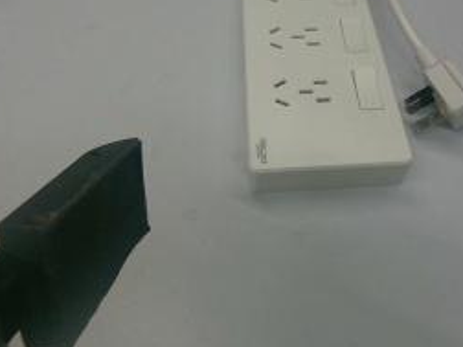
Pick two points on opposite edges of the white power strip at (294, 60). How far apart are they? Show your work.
Real span ~ 8.4 cm
Edge pixels: (244, 62), (382, 57)
Span in pixels = sqrt((382 - 244)**2 + (62 - 57)**2) = 138 px
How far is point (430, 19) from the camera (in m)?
0.301
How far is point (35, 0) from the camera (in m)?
0.306
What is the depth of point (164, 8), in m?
0.303
